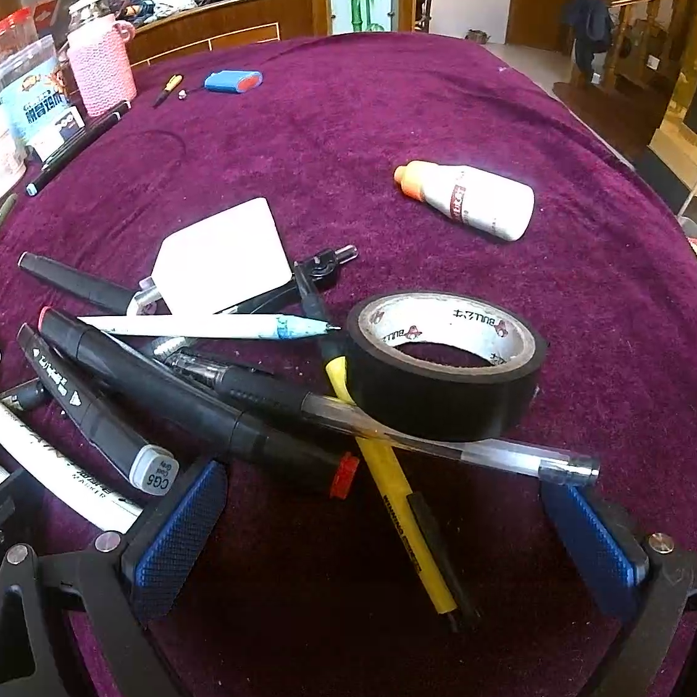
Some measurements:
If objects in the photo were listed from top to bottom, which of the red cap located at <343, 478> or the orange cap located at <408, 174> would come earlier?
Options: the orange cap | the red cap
the orange cap
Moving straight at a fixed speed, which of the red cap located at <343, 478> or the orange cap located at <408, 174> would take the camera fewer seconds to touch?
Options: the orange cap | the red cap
the red cap
